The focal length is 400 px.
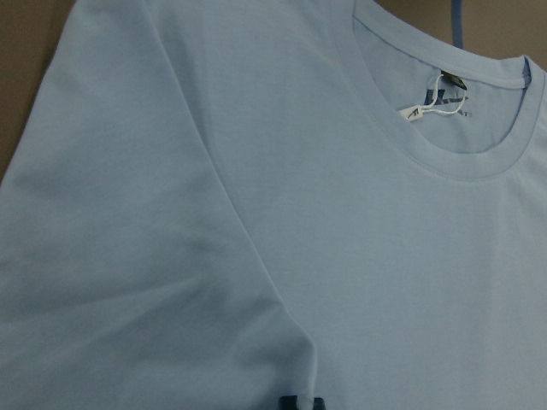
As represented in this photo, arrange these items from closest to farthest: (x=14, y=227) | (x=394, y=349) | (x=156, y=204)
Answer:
(x=14, y=227)
(x=156, y=204)
(x=394, y=349)

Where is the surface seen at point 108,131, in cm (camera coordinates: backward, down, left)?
(-17.0, -3.2, 7.0)

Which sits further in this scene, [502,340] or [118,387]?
[502,340]

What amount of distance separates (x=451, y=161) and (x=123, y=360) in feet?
0.706

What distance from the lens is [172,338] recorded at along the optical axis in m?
0.161

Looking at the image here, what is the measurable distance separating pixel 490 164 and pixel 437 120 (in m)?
0.049

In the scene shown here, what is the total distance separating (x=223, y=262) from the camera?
0.176 meters

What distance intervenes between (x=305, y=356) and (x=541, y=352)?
16.9cm

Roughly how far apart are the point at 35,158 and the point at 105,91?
0.134 ft

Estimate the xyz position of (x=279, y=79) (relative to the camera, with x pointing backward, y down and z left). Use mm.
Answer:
(-212, -68, -3)

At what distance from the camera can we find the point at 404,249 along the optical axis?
220 millimetres

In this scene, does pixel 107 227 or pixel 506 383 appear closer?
pixel 107 227

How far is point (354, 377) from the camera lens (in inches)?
7.49

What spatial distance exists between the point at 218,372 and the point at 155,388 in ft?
0.084

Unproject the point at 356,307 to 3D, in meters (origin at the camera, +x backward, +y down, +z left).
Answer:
(-0.200, 0.050, -0.042)

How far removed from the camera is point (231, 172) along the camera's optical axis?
0.617 feet

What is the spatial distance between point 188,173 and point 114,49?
6.5cm

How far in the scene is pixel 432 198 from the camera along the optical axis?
0.237 m

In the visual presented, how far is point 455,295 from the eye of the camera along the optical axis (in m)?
0.228

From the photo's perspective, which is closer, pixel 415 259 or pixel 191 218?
pixel 191 218

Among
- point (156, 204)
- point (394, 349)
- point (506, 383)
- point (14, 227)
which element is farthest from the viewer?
point (506, 383)

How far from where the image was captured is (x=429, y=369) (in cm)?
20.9

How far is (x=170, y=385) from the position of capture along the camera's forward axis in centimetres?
15.7
